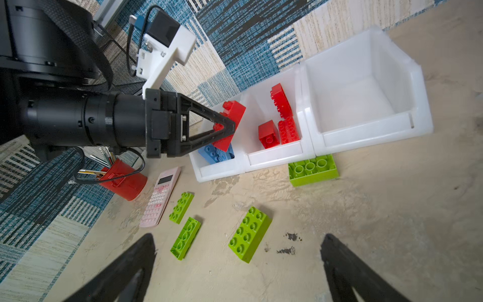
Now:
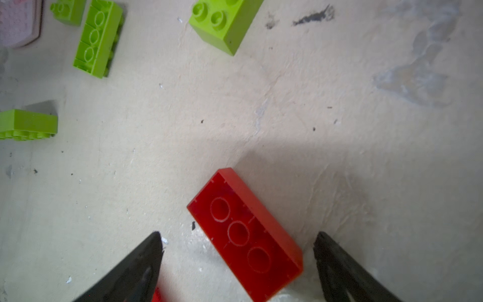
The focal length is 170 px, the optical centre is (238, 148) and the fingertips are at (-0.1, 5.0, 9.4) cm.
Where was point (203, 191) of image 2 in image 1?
out of view
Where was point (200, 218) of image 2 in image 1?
out of view
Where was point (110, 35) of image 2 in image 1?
[192, 236]
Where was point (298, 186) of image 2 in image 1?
out of view
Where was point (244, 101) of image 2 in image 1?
[251, 295]
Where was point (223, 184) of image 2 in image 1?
out of view
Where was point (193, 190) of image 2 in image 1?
out of view
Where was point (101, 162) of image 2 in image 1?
out of view
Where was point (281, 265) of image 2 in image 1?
out of view
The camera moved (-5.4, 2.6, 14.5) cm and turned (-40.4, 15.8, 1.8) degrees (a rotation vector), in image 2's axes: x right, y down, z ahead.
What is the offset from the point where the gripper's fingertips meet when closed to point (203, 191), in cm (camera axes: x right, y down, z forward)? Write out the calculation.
In image 1: out of view, so can't triangulate
Estimated depth ≈ 10.2 cm
Right of the camera ≈ -2.1 cm
Down from the camera ≈ 2.4 cm
Offset = (right, down, depth) − fingertips = (-2.1, 2.4, 10.2) − (-0.1, 5.0, 9.4) = (-2.0, -2.6, 0.8) cm
If I closed now, would that point be between the fingertips? no
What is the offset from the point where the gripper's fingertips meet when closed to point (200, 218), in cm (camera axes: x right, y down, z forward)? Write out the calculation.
In image 1: out of view, so can't triangulate
Estimated depth ≈ 10.3 cm
Right of the camera ≈ -2.3 cm
Down from the camera ≈ 3.9 cm
Offset = (right, down, depth) − fingertips = (-2.3, 3.9, 10.3) − (-0.1, 5.0, 9.4) = (-2.2, -1.1, 0.9) cm
If I closed now, would that point be between the fingertips? maybe
